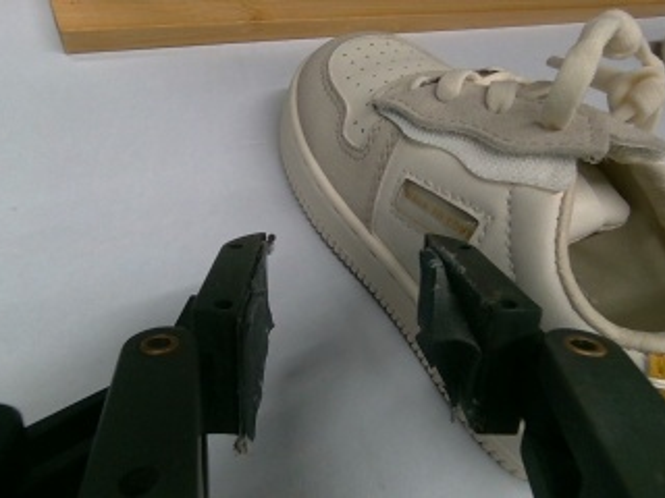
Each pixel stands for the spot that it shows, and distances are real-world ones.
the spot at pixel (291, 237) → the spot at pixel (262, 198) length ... 1.9 cm.
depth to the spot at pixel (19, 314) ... 11.4 cm.
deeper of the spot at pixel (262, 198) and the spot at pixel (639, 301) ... The spot at pixel (262, 198).
